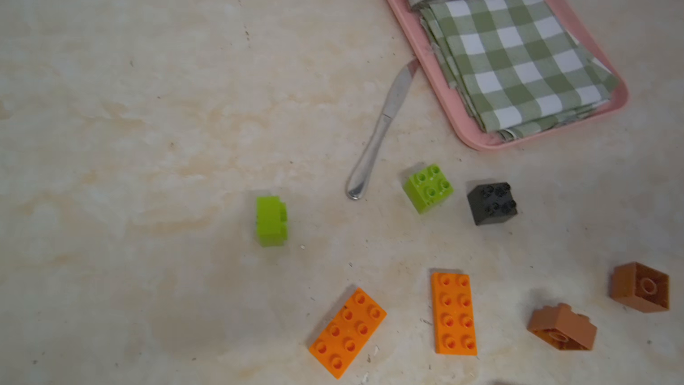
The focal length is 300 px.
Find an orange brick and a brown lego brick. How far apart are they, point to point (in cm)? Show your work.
Orange brick: pixel (338, 345), depth ≈ 23.5 cm
Brown lego brick: pixel (640, 285), depth ≈ 25.7 cm
Offset across the image ≈ 26.3 cm
Depth offset = 25.7 - 23.5 = 2.2 cm
Straight-line distance = sqrt(offset across the image^2 + depth offset^2) = sqrt(26.3^2 + 2.2^2) = 26.4 cm
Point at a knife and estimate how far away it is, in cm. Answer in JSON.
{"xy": [356, 184], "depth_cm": 28.8}
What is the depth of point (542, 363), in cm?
25.4
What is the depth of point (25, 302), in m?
0.234
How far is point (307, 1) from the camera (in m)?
0.360
